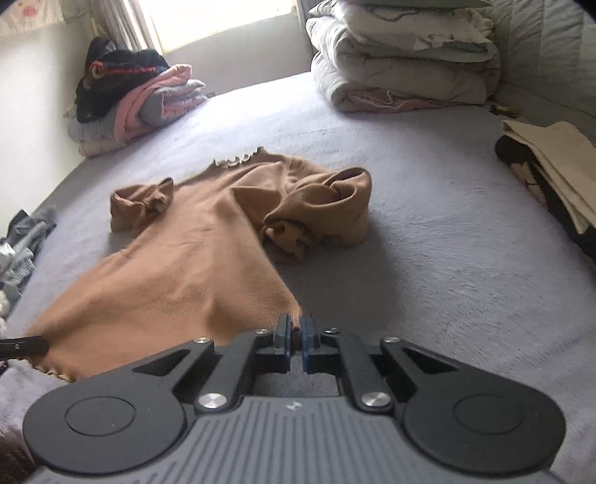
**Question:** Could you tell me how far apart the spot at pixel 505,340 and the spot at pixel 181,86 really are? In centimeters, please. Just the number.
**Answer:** 152.2

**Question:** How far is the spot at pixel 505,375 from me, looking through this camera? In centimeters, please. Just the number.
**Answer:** 15.2

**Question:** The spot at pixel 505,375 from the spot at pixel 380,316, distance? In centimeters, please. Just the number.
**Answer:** 12.5

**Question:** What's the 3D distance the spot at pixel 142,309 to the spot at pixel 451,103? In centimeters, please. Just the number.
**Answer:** 79.9

